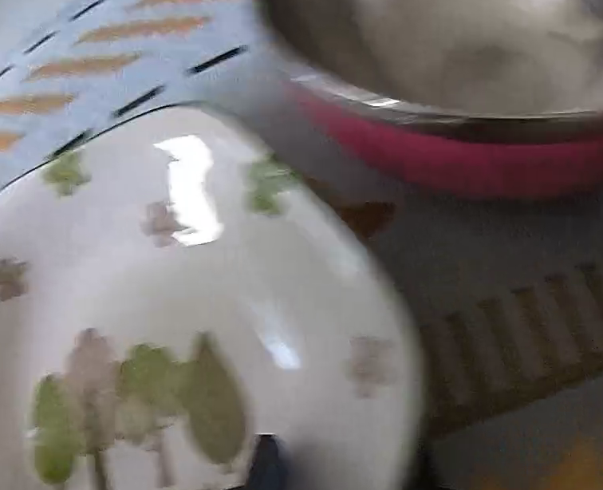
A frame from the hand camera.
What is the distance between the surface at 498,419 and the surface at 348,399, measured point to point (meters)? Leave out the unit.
0.043

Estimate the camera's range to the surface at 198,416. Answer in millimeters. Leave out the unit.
133

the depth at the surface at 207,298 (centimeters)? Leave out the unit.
14.5

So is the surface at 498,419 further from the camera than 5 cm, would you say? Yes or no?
Yes.

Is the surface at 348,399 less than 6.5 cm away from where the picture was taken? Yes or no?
No.

